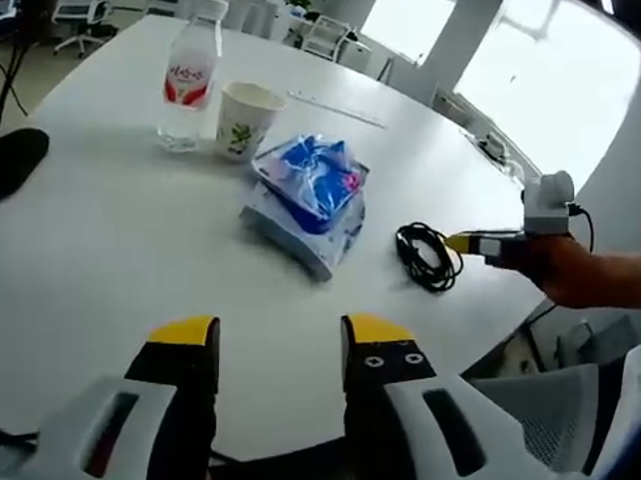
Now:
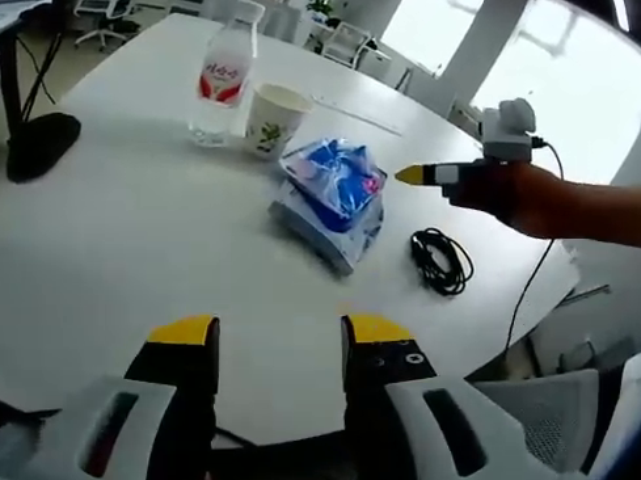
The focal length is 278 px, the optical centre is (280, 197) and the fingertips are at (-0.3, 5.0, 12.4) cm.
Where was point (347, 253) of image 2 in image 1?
[326, 256]
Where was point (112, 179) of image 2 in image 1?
[82, 192]
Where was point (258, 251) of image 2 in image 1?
[232, 258]
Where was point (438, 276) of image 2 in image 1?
[425, 272]
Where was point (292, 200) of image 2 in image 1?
[266, 202]
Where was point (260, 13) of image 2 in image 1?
[223, 10]
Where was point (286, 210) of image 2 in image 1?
[258, 215]
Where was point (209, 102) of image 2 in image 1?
[175, 106]
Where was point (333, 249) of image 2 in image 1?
[310, 254]
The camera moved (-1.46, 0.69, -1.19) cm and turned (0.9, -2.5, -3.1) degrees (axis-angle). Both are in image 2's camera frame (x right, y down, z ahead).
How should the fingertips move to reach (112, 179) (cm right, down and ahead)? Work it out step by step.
Match in image 1: (82, 192)
Lens distortion: too large to triangulate
Estimated depth ≈ 23.1 cm
Right of the camera ≈ -16.2 cm
Down from the camera ≈ -1.8 cm
From the fingertips = (right, down, depth) - fingertips = (-16.2, -1.8, 23.1) - (-0.3, 5.0, 12.4) = (-15.9, -6.8, 10.7) cm
Between the fingers? no
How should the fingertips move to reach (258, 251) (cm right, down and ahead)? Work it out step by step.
Match in image 1: (232, 258)
Lens distortion: too large to triangulate
Estimated depth ≈ 24.4 cm
Right of the camera = (x - centre x) * depth / focal length = (258 - 280) * 24.4 / 278 = -1.9 cm
Down from the camera = (y - centre y) * depth / focal length = (251 - 197) * 24.4 / 278 = 4.7 cm
From the fingertips = (right, down, depth) - fingertips = (-1.9, 4.7, 24.4) - (-0.3, 5.0, 12.4) = (-1.6, -0.3, 12.0) cm
Between the fingers? no
